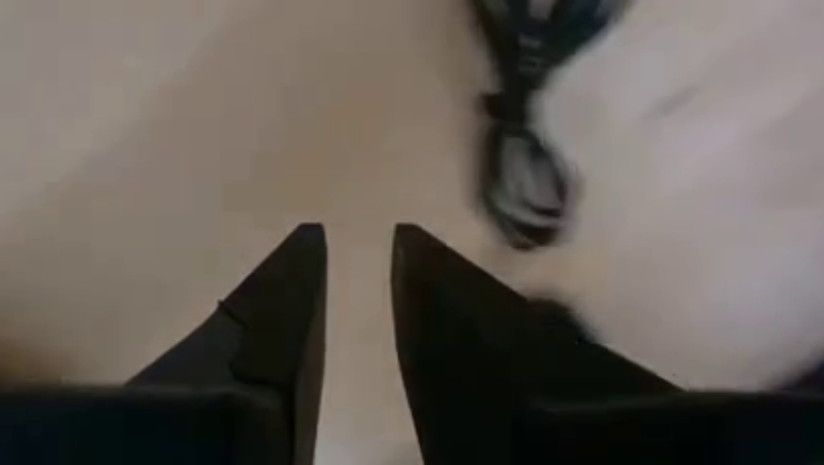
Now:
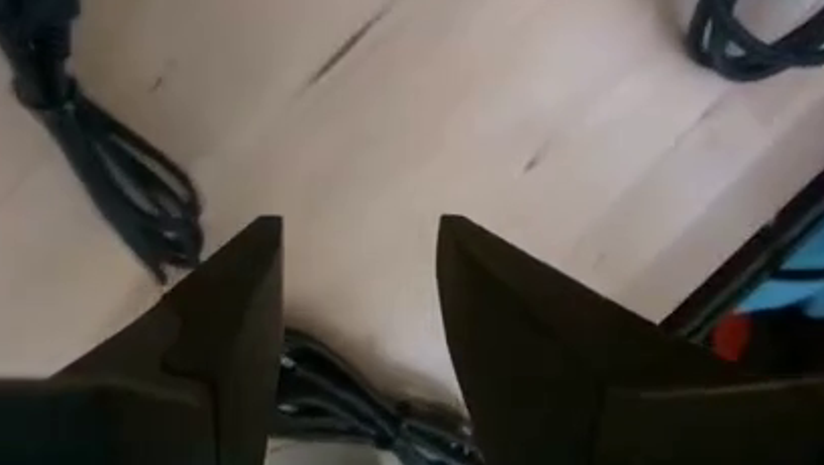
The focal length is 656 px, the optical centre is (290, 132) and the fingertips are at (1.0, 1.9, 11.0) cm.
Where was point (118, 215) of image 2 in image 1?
[478, 206]
